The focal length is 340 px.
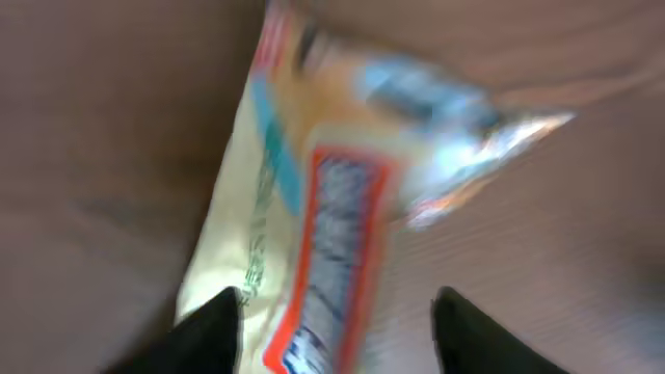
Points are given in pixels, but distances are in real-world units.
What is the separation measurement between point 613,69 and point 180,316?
323mm

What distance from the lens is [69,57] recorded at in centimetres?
15.8

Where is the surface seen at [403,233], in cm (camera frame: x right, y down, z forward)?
(3.9, 2.6, 19.4)

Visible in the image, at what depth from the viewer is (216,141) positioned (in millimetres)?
171

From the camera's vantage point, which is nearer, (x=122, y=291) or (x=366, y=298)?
(x=122, y=291)

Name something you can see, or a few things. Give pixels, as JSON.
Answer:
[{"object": "packet", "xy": [323, 187]}]

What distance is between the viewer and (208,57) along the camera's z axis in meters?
0.173

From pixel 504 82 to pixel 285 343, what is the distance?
8.04 inches

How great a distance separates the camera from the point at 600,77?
0.238 m

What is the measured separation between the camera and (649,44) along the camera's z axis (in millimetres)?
252

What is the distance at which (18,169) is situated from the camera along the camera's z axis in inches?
5.90

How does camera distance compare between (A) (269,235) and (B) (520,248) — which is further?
(B) (520,248)

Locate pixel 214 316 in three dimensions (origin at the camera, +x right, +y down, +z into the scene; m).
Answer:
(-0.029, 0.031, 0.080)

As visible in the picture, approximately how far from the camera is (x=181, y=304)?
0.162m

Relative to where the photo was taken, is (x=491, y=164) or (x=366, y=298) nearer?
(x=366, y=298)

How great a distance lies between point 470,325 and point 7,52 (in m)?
0.215

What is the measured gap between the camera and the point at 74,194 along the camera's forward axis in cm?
15.4

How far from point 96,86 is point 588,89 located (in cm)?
30.2
